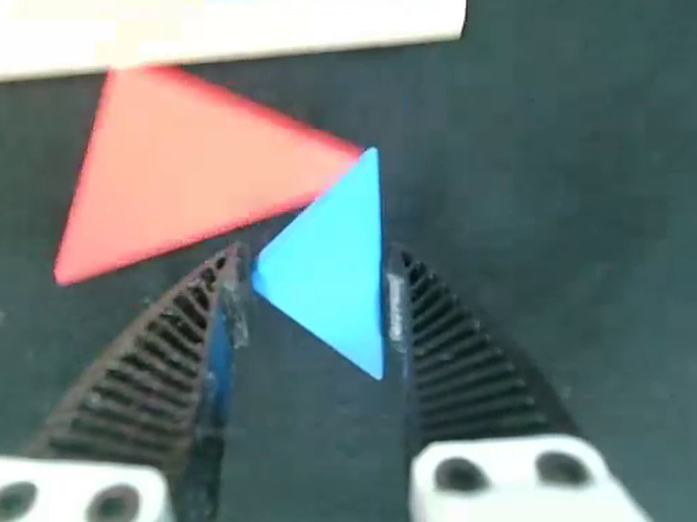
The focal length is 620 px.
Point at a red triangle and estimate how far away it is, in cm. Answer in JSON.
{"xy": [189, 161], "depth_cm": 16.6}
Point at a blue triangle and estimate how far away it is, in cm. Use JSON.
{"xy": [316, 271], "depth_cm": 15.4}
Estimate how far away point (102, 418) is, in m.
0.087
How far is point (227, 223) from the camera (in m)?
0.176
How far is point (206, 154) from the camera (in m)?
0.166
